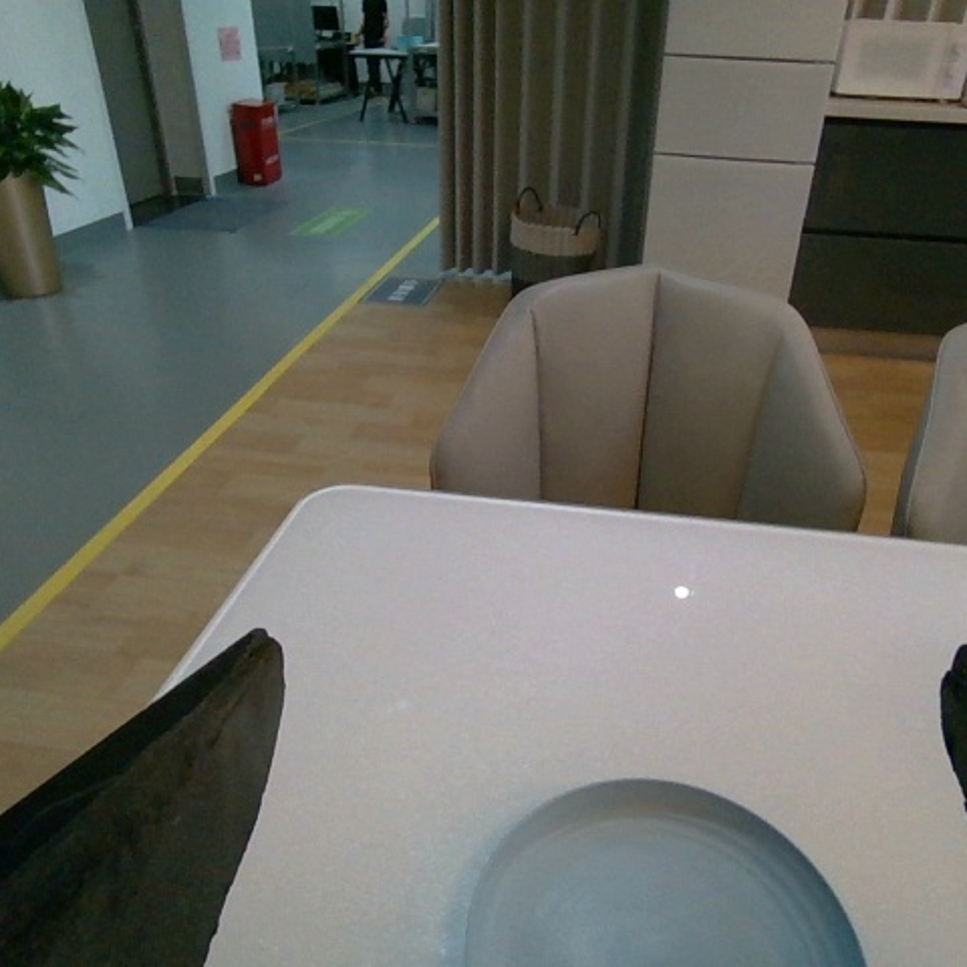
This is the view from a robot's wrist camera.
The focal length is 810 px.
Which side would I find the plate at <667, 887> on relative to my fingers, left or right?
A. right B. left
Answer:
A
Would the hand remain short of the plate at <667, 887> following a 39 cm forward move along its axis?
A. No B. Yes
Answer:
A
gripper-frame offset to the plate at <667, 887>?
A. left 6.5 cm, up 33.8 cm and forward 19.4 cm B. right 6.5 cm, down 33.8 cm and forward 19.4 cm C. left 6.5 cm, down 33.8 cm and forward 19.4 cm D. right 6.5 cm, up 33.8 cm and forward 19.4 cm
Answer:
B
